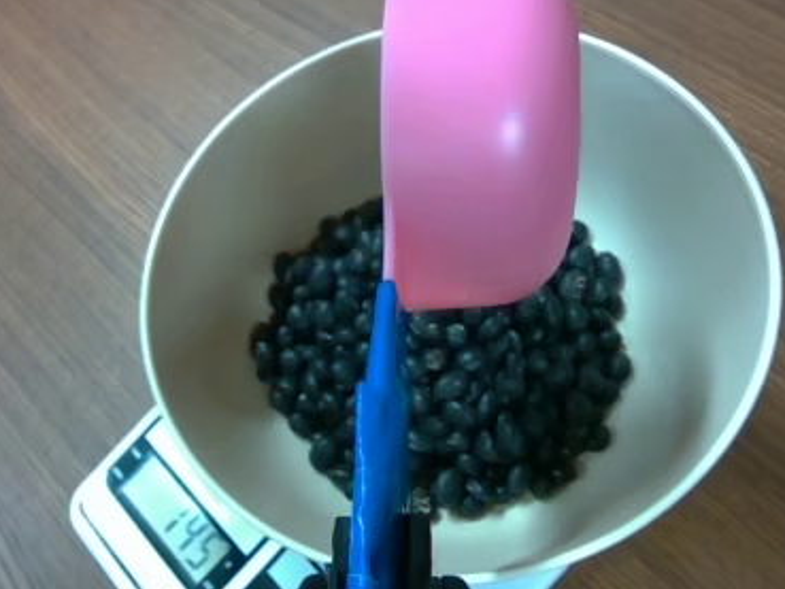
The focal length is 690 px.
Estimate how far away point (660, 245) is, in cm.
21.8
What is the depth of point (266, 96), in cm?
21.6
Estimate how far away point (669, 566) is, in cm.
24.0
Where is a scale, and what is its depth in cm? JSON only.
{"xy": [209, 579], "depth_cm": 24.6}
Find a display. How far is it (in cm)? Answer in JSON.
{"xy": [194, 541], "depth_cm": 25.2}
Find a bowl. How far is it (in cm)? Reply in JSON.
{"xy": [284, 166], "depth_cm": 23.2}
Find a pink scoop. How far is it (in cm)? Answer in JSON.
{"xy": [477, 30], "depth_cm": 11.5}
